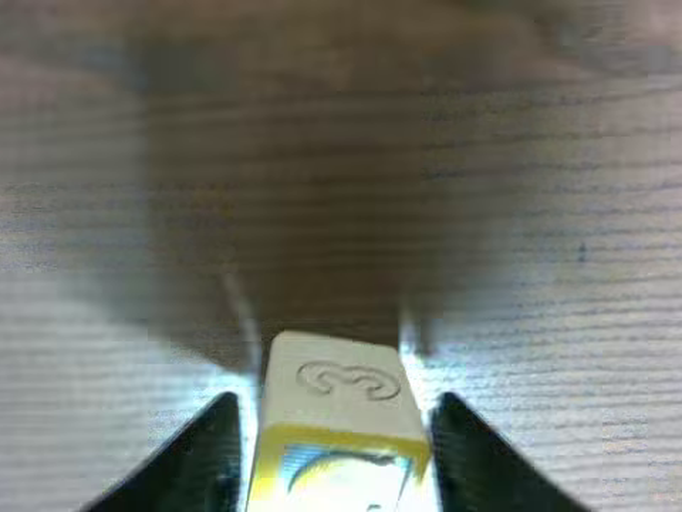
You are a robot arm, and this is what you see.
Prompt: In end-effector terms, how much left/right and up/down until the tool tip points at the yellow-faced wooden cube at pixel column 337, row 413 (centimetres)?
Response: Right by 0.2 centimeters, up by 1.1 centimeters.

